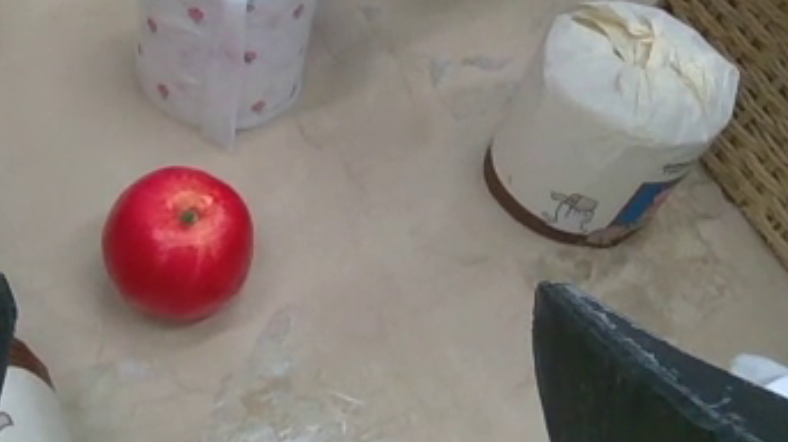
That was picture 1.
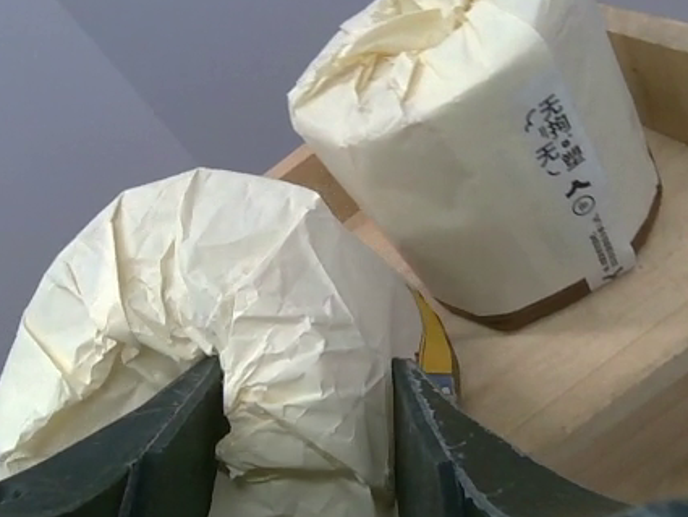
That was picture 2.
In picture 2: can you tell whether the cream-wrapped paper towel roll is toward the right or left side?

right

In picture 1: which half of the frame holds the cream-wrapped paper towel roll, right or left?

right

